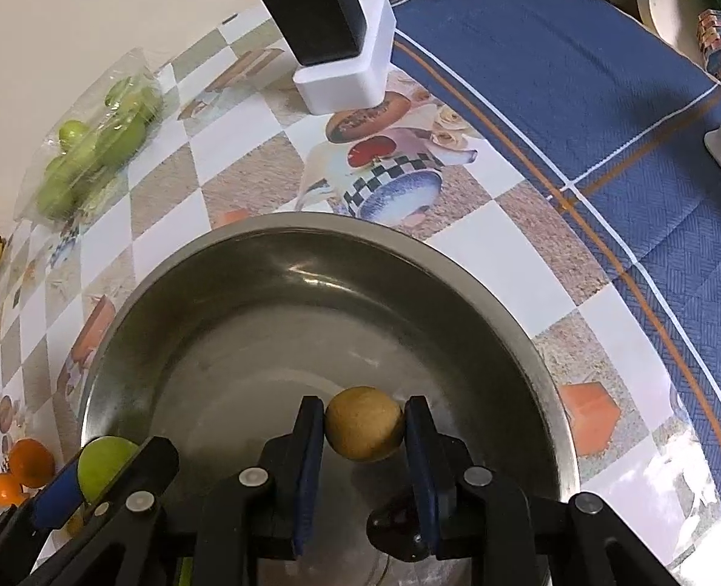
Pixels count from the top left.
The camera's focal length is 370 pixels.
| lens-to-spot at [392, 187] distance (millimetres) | 177 |
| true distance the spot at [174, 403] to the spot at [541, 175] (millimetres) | 217 |
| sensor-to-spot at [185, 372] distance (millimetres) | 176 |
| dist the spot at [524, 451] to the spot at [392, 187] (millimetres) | 131 |
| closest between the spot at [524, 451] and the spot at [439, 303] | spot at [524, 451] |
